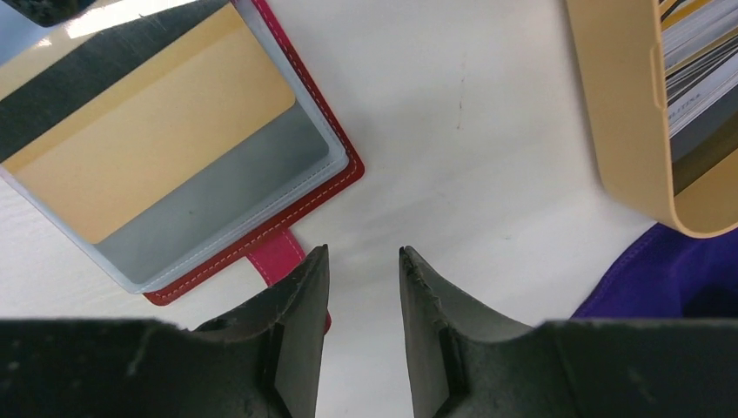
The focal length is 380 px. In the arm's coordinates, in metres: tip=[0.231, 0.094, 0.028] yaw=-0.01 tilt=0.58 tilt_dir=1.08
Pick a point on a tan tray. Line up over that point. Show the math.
Tan tray: pixel (682, 193)
Going straight down, the gripper lands at: (349, 230)
Offset right in the image ≈ 0.167 m
Offset up in the image ≈ 0.010 m
Image right, in the arm's axes = (cos(yaw), sin(yaw)) = (cos(-0.01), sin(-0.01)) = (1.000, -0.010)
Image up, in the arm's axes = (-sin(yaw), cos(yaw)) = (0.010, 1.000)
Move = offset right × image right + offset up × image up = 0.167 × (1.000, -0.010) + 0.010 × (0.010, 1.000) = (0.167, 0.008) m
New position = tip + move = (0.231, 0.094) + (0.167, 0.008) = (0.398, 0.102) m
Distance to move = √(0.167² + 0.008²) = 0.167 m
Lined up already (within 0.02 m)? 0.167 ≥ 0.02, so no
